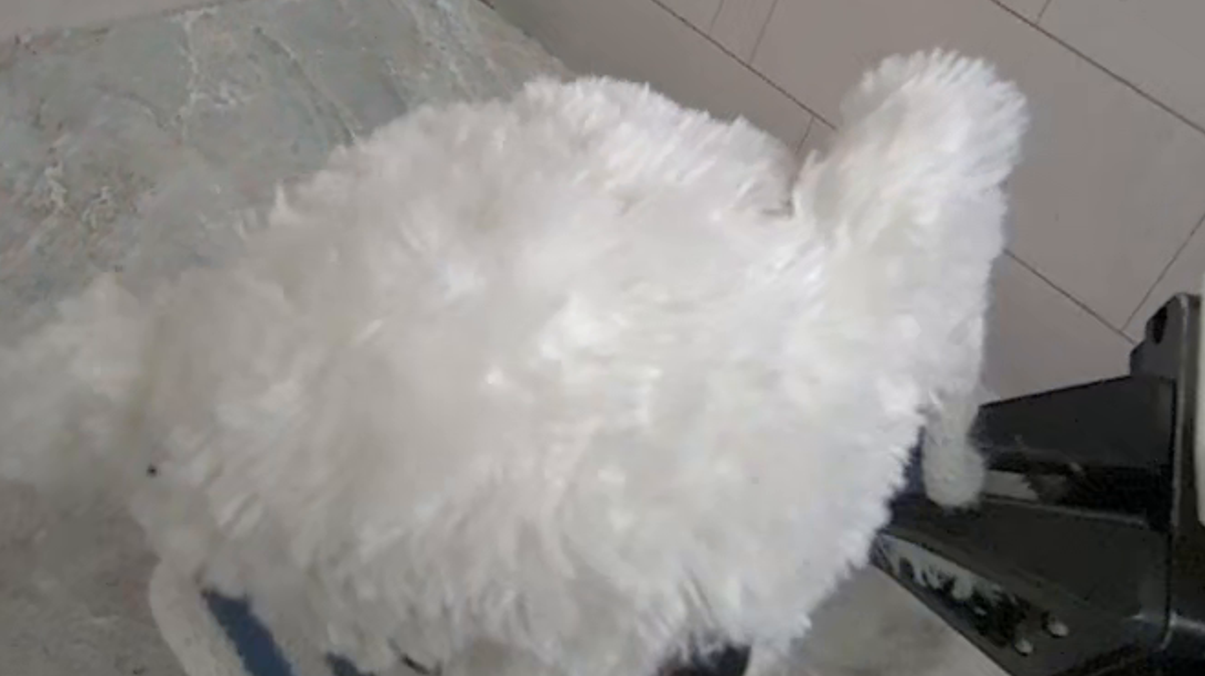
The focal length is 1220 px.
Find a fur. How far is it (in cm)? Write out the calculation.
Location: (529, 421)
Edges: (351, 145), (828, 593)
Size in the image = √((828 − 351)² + (593 − 145)²) = 654 px
Physical size ≈ 10.5 cm
Distance from the camera = focal length × physical size / size in the image = 1220 × 10.5 / 654 = 19.6 cm
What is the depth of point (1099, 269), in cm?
75.3
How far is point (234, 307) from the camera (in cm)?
19.8
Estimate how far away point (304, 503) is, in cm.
18.6
